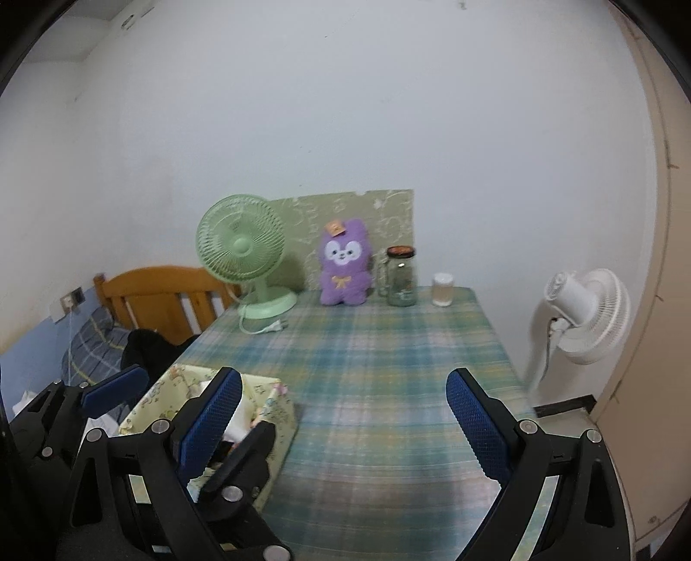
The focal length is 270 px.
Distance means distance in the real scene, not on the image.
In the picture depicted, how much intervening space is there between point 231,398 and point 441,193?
699mm

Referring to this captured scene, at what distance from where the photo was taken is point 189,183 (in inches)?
28.04

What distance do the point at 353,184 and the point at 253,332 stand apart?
0.459 metres

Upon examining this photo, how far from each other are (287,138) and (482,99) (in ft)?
1.819

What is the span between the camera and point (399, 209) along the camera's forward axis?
0.677 m

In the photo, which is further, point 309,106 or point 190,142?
point 190,142

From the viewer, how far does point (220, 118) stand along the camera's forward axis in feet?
2.004

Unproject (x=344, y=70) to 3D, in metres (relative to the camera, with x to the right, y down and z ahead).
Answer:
(0.004, -0.606, 0.519)

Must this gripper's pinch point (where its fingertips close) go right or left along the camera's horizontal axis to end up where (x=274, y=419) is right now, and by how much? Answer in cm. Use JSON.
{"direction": "left", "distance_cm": 8.3}

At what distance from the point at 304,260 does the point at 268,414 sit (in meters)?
0.564

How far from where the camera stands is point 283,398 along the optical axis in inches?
12.40

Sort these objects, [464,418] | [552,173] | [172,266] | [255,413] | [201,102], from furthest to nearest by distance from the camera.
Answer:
[172,266]
[201,102]
[552,173]
[255,413]
[464,418]

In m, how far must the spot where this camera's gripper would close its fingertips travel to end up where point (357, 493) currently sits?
0.236

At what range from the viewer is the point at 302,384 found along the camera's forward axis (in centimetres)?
44.5

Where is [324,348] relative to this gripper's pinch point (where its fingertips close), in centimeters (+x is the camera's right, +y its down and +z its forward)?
(-4.0, 7.0, 40.8)

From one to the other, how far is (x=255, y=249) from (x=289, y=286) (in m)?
0.265

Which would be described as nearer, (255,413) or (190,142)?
(255,413)

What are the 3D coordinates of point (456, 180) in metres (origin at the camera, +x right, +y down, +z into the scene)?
(0.302, -0.310, 0.616)

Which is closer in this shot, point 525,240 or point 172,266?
point 525,240

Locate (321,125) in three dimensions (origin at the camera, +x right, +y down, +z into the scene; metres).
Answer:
(-0.058, -0.458, 0.603)

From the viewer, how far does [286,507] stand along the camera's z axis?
240 millimetres

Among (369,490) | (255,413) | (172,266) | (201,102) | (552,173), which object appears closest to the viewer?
(369,490)

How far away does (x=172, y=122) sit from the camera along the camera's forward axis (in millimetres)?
618

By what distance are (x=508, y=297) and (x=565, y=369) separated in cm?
52.5

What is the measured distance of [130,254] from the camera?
2.849 ft

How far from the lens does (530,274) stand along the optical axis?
68.2cm

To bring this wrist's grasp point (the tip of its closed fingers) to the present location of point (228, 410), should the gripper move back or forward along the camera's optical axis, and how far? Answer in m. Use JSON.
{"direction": "back", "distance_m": 0.033}
